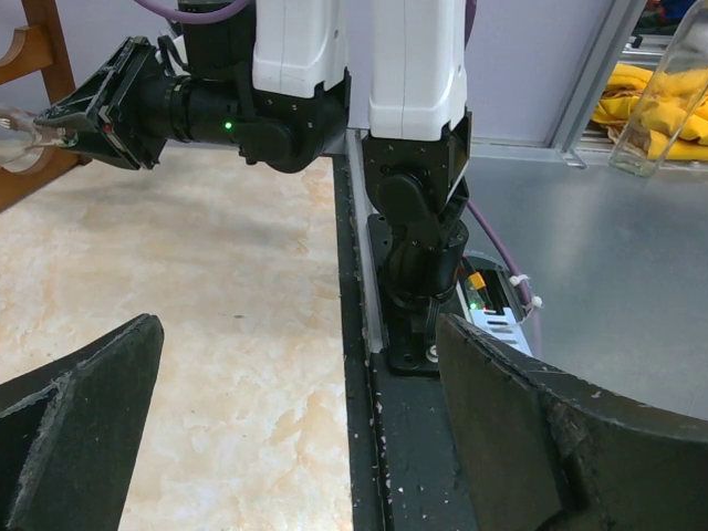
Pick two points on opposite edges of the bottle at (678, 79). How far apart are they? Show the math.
Actual size ≈ 6.2 cm
Endpoints: (657, 66), (704, 95)
Apparent size = √((704 − 657)² + (95 − 66)²) = 55 px
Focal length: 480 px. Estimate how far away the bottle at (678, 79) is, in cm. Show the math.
Depth = focal length × actual size ÷ apparent size = 480 × 6.2 ÷ 55 = 54.1 cm
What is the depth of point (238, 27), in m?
0.351
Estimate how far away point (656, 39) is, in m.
0.830
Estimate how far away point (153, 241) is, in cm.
46.2
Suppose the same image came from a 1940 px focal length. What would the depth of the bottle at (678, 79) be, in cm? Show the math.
Depth = focal length × actual size ÷ apparent size = 1940 × 6.2 ÷ 55 = 218.7 cm
